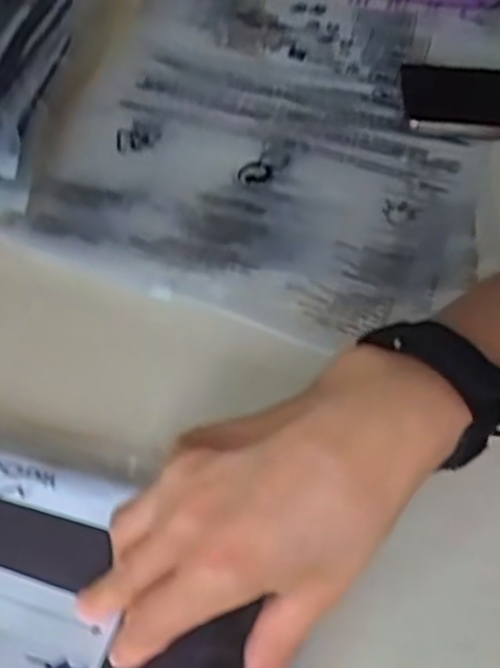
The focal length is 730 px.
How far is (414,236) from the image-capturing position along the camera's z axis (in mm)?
503

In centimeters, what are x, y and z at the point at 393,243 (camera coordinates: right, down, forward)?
(9.4, -5.5, 50.0)

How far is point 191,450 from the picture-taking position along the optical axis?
26.8 centimetres

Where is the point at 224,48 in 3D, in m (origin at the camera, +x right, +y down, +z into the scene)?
(-0.022, -0.230, 0.660)

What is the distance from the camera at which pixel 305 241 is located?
49.5cm

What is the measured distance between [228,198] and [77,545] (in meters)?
0.279

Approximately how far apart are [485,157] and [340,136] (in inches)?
4.27

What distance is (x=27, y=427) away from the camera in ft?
1.293

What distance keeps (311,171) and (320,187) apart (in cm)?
2.0

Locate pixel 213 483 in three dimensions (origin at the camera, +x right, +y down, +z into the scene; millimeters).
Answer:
(-13, 54, 252)

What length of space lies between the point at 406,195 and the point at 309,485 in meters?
0.329

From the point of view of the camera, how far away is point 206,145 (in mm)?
576

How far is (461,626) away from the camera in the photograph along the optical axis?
1.075 ft

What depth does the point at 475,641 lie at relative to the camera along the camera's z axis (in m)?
0.324

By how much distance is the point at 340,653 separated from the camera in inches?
12.42

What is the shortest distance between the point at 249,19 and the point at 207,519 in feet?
1.821

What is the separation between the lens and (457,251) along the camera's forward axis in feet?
1.633
